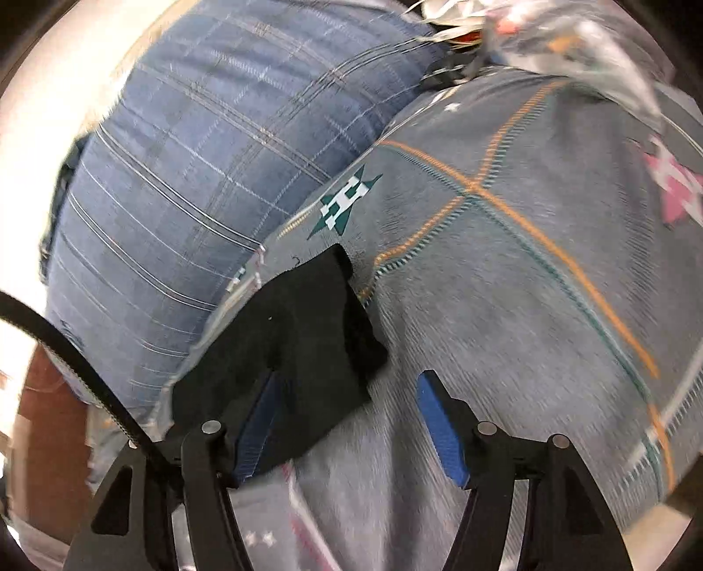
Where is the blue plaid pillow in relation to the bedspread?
The blue plaid pillow is resting on the grey bedspread.
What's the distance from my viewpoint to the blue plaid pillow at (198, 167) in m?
0.332 m
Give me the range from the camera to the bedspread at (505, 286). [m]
0.118 m
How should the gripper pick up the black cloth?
Pinch a raised fold gently
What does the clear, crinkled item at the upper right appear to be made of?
Thin transparent plastic
